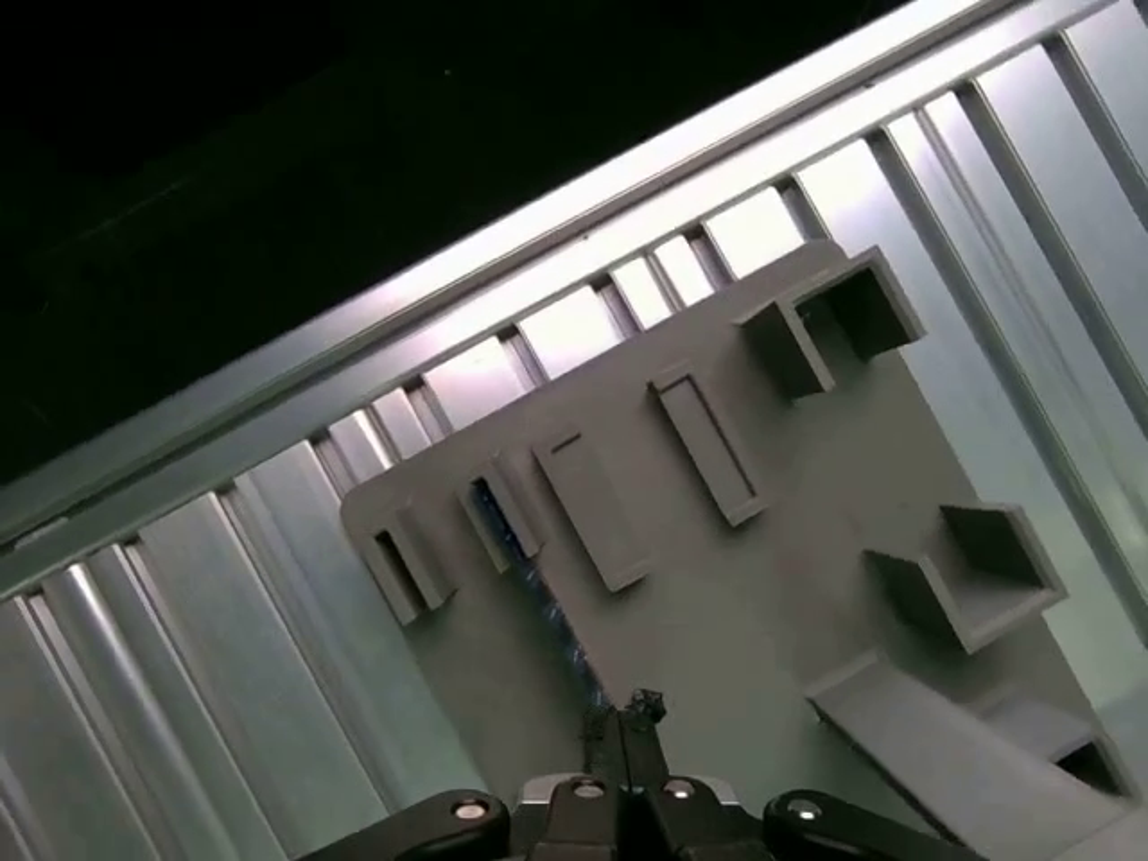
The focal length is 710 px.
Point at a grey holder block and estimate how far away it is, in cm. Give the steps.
Pixel: (987, 578)
Edges: (899, 614), (1033, 534)
Size in the image = √((1033 - 899)² + (614 - 534)²) = 156 px
True size ≈ 5.2 cm
Distance = focal length · true size / size in the image = 710 · 5.2 / 156 = 23.7 cm
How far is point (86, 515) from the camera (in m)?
0.26
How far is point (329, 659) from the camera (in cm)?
25.8
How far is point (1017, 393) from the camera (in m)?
0.27
